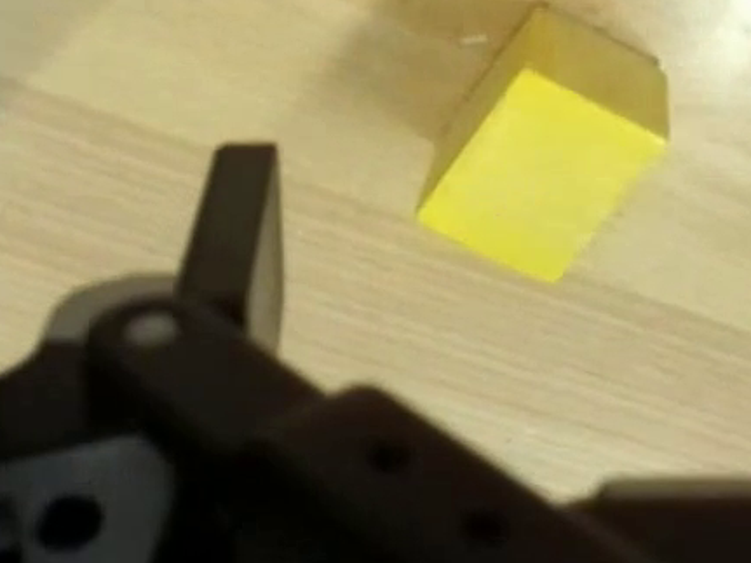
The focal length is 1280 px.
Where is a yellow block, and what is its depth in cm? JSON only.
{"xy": [558, 129], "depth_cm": 23.6}
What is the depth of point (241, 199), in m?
0.139
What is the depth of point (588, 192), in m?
0.243
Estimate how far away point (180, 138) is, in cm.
27.3
